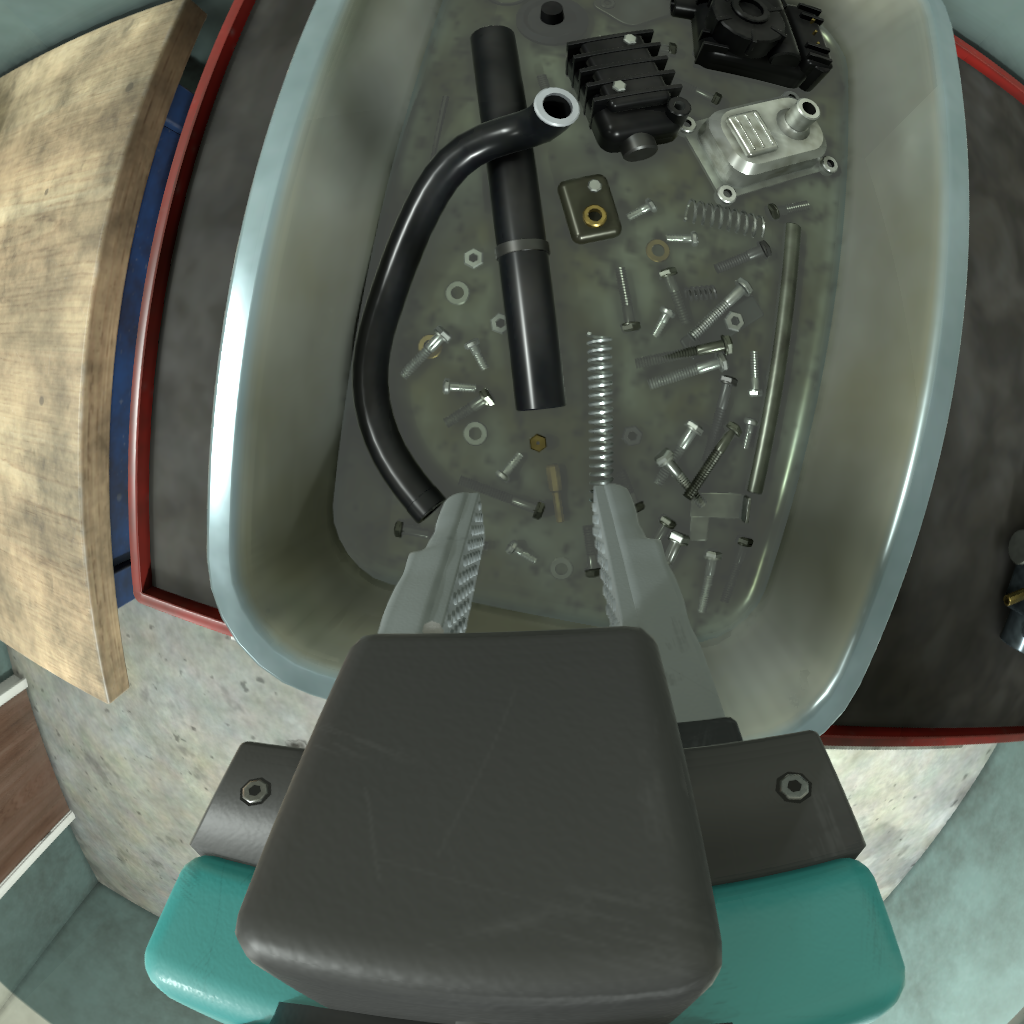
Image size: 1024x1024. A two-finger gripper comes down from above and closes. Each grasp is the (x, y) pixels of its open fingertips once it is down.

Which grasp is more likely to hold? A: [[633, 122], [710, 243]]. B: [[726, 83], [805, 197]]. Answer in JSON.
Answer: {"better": "B", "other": "misses"}

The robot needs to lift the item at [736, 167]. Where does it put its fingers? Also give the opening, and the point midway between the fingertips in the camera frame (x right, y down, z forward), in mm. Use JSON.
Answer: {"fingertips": [[734, 89], [792, 193]], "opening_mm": 57, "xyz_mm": [112, -165, 171]}

